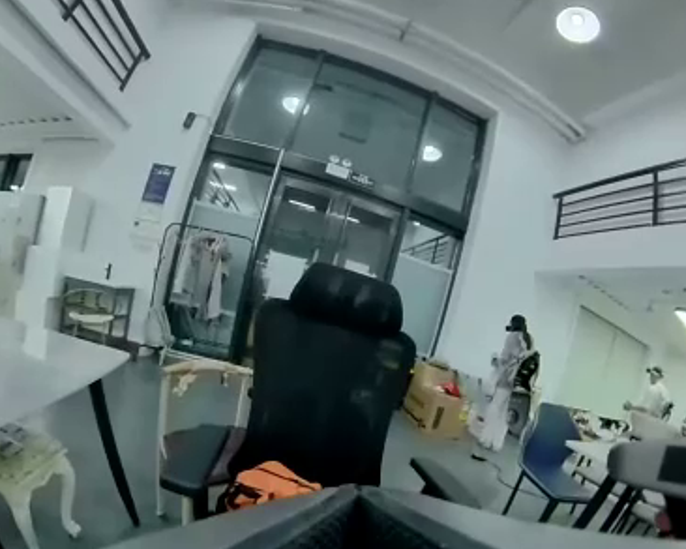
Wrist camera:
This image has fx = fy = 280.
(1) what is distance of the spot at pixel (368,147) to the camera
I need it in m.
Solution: Roughly 3.78m
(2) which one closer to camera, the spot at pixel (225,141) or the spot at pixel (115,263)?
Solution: The spot at pixel (115,263)
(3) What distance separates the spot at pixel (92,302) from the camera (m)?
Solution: Roughly 2.55m
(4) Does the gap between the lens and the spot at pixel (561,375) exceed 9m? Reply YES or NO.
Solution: NO
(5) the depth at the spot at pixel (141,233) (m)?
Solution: Roughly 2.88m
